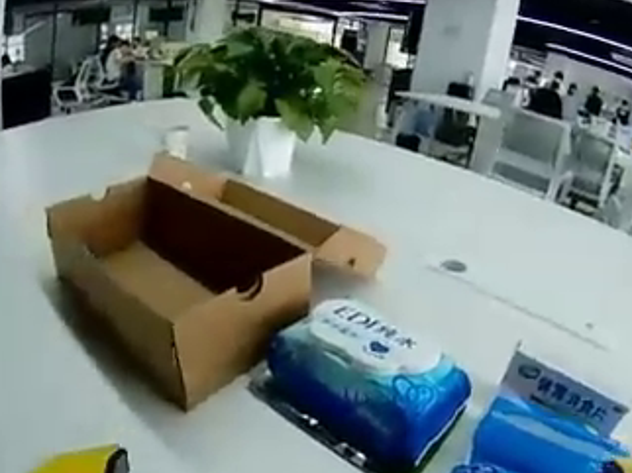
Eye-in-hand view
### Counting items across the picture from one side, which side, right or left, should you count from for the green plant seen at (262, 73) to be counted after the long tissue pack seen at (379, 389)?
right

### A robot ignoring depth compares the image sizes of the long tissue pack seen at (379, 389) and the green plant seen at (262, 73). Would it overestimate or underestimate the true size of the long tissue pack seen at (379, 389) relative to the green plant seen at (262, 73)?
overestimate

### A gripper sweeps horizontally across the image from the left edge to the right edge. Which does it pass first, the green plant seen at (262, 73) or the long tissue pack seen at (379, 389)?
the green plant

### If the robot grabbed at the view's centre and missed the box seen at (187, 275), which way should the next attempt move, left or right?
left

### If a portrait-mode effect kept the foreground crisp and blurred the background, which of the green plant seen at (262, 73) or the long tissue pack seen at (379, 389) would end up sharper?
the long tissue pack

